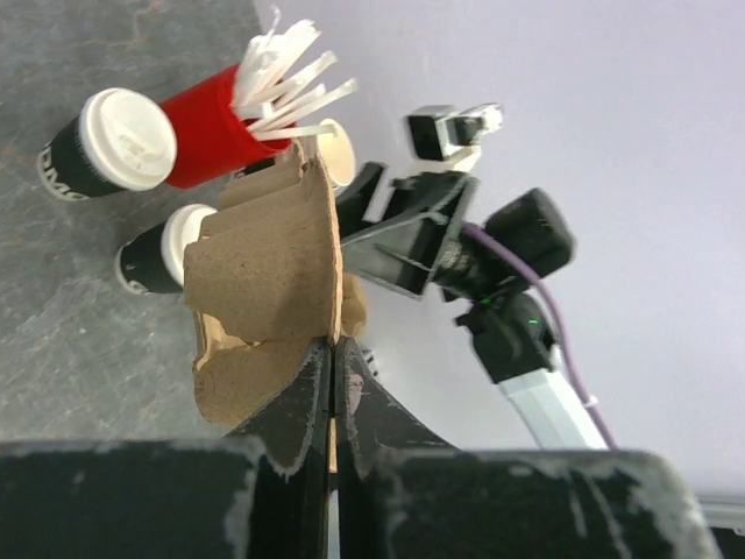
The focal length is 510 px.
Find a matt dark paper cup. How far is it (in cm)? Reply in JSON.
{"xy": [111, 154], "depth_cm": 42.1}
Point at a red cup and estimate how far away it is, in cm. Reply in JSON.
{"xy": [220, 148], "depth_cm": 54.5}
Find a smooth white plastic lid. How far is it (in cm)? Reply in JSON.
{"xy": [123, 125], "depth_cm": 43.5}
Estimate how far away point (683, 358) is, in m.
0.712
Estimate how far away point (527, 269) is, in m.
0.429
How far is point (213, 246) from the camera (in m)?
0.171
